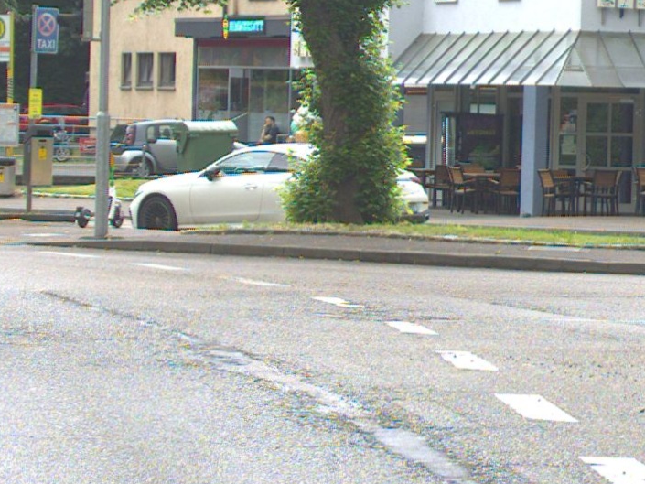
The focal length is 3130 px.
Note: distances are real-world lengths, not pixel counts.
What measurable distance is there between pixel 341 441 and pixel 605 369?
4800mm

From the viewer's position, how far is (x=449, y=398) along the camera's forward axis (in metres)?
16.6

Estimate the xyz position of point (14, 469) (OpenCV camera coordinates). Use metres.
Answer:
(-1.28, 0.94, 13.18)

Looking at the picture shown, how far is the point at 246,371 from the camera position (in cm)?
1804

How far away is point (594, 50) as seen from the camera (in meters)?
55.8

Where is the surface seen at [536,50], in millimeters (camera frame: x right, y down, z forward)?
(3982, -3538, 58180)

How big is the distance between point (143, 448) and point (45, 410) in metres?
2.00

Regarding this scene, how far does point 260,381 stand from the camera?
57.3 feet

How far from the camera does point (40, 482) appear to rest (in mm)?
12667

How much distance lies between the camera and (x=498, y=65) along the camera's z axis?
191ft

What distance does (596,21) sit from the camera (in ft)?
185

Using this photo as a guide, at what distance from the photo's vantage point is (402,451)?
45.9 feet

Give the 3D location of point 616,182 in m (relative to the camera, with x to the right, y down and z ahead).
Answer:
(5.75, -1.15, 61.26)

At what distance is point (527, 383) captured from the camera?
17.7 meters

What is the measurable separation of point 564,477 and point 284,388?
13.3ft
